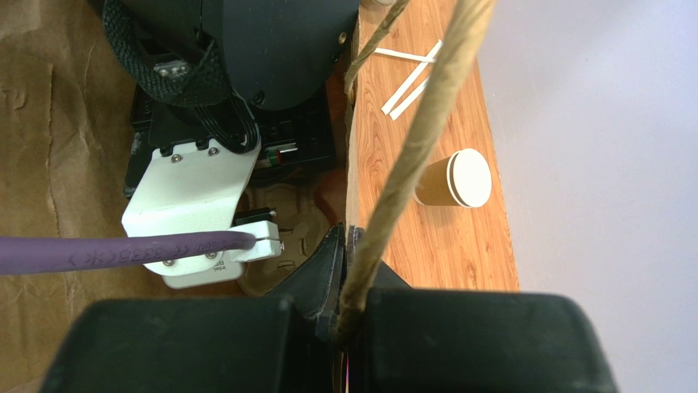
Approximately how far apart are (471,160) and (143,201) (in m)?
0.466

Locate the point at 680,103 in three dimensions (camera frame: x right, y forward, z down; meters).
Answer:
(0.492, 0.511, -0.134)

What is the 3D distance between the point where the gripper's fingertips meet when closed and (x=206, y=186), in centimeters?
7.2

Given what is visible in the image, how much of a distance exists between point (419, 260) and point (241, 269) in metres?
0.460

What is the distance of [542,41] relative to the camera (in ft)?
2.128

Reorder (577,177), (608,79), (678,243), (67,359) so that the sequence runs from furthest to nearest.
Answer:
(577,177) > (608,79) > (678,243) > (67,359)

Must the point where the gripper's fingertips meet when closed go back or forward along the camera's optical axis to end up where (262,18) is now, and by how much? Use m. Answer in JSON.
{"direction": "back", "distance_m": 0.059}

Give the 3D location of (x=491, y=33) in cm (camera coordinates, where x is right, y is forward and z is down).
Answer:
(30.6, 72.6, -33.7)

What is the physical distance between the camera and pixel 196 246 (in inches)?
4.67

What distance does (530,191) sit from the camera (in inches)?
27.77

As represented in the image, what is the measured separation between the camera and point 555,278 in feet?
2.247

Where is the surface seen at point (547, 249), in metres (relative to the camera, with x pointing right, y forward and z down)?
(0.402, 0.691, 0.107)

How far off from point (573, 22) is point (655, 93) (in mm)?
178

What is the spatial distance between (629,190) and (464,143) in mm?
280

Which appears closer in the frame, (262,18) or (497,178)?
(262,18)

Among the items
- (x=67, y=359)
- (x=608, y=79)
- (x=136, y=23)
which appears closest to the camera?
(x=67, y=359)

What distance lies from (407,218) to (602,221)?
1.139 ft

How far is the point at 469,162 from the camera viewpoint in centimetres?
52.8

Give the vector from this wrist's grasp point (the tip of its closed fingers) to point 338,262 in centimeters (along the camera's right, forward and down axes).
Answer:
(-0.1, -4.6, 0.3)

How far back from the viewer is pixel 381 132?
57.4 cm

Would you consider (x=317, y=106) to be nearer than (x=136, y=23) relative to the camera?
No

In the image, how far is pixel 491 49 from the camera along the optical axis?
73.1cm

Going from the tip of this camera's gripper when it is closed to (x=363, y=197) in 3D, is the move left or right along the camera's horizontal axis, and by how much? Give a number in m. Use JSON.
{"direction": "right", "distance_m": 0.029}

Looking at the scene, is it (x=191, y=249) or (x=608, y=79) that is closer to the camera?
(x=191, y=249)

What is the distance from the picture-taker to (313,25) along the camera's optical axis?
0.106 m

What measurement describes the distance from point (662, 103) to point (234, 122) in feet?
2.116

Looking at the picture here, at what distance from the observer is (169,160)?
0.188 meters
